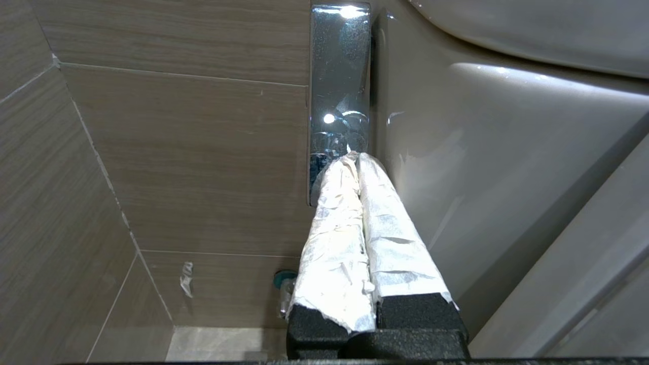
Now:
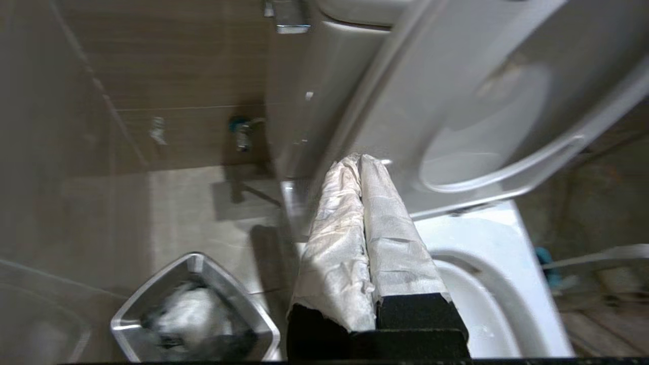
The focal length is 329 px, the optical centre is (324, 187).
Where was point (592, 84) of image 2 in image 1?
out of view
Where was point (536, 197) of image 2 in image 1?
out of view
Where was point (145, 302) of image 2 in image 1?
out of view
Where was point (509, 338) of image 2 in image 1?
out of view
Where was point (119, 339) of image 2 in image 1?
out of view
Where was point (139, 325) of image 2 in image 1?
out of view
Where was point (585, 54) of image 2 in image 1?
out of view
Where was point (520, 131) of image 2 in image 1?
out of view
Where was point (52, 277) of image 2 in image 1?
out of view
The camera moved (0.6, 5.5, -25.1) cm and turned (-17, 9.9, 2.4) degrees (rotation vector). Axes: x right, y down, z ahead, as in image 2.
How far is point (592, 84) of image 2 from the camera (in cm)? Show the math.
Match in image 1: out of view, so can't triangulate
Depth by eye ~ 38.3 cm
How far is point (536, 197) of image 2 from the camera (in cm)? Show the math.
Match in image 1: out of view, so can't triangulate
Depth by eye ~ 111.2 cm
